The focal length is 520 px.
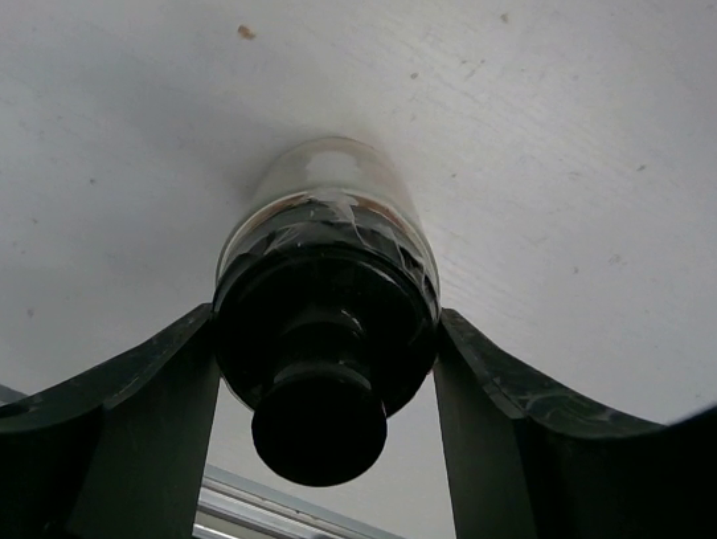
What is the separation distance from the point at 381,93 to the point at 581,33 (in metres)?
0.088

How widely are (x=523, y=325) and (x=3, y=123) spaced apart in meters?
0.259

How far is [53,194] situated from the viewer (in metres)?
0.226

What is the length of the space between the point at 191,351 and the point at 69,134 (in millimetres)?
154

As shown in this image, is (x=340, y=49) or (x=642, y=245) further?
(x=642, y=245)

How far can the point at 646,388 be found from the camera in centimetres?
29.1

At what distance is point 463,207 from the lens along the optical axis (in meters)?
0.244

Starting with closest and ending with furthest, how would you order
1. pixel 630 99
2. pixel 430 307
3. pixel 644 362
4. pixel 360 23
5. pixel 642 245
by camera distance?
pixel 430 307 → pixel 360 23 → pixel 630 99 → pixel 642 245 → pixel 644 362

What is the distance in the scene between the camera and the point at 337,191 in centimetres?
15.3

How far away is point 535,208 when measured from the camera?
0.247 m

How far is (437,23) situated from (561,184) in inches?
3.67

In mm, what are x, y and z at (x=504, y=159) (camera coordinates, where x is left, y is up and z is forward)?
(-66, 50, 237)

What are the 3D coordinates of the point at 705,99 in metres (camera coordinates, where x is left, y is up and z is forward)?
(-0.156, 0.076, 0.233)

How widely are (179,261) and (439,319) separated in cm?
15.2

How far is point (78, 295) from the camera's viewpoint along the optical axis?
0.805 ft

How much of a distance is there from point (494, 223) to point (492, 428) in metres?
0.172

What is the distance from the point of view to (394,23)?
0.694 ft

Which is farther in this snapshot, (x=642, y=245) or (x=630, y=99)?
(x=642, y=245)

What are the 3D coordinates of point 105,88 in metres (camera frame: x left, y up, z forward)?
(0.106, 0.076, 0.212)

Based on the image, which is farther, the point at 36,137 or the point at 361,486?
the point at 361,486

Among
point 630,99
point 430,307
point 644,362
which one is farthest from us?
point 644,362

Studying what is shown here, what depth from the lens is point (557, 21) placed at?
216mm

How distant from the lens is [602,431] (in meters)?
0.063
